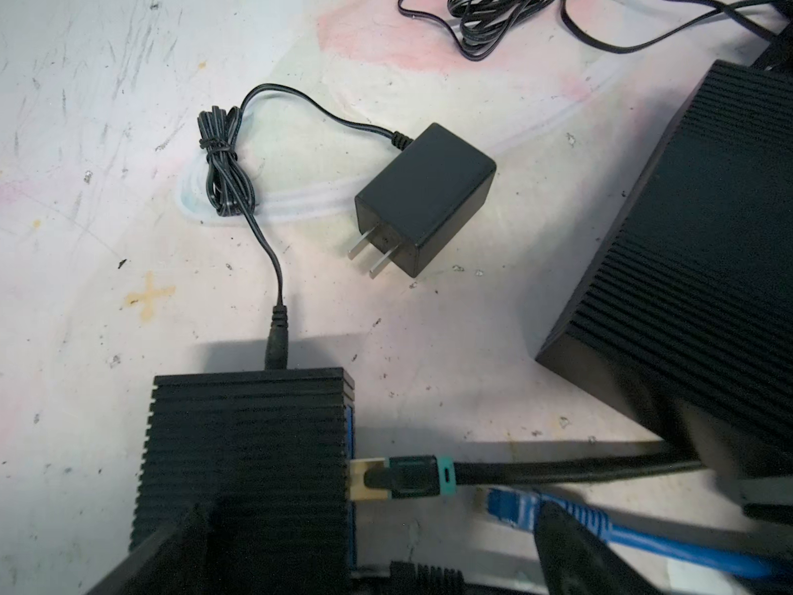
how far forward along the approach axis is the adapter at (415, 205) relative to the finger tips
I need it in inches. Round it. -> approx. 3 inches
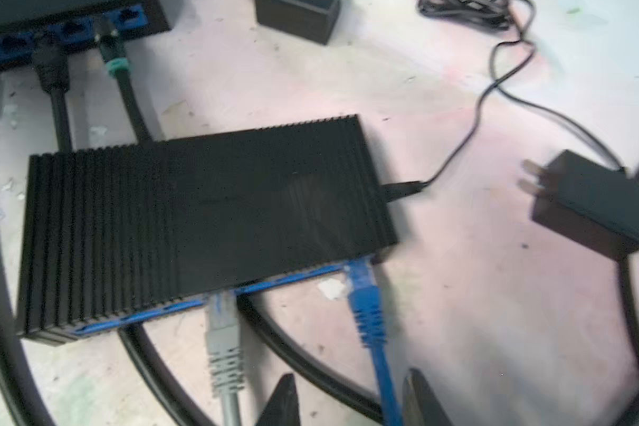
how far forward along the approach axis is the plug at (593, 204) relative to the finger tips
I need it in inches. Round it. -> approx. 4 inches
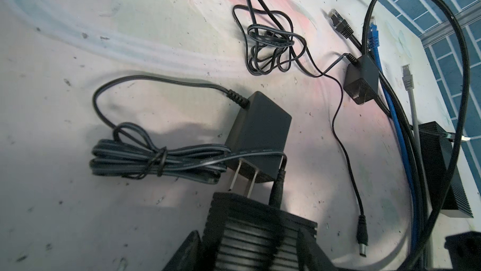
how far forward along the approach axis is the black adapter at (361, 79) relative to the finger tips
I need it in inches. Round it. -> approx. 6 inches
